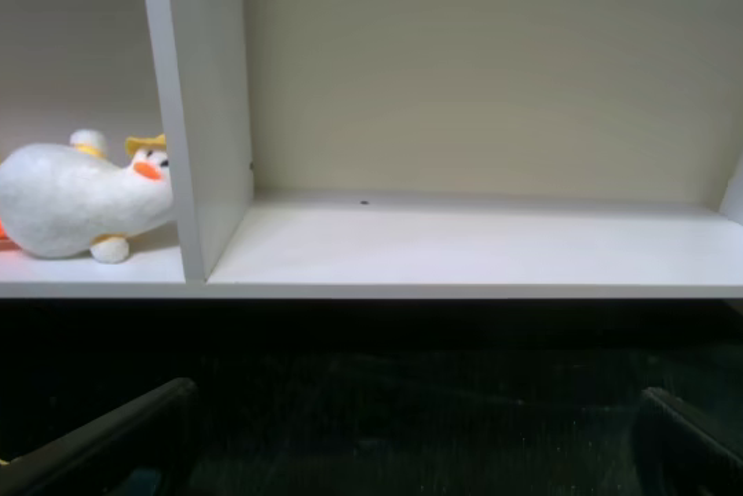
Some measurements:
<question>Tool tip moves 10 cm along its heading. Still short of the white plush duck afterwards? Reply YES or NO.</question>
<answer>YES</answer>
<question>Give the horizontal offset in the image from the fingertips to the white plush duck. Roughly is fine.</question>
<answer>left 23 cm</answer>
